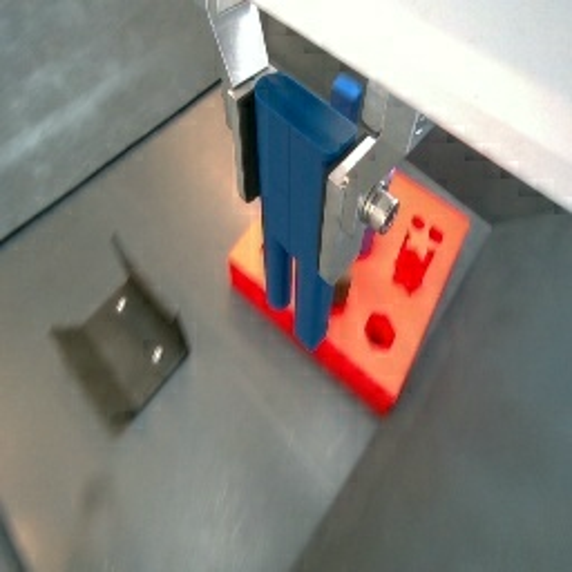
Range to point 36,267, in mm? 476 mm
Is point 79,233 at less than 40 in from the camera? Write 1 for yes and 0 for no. 1
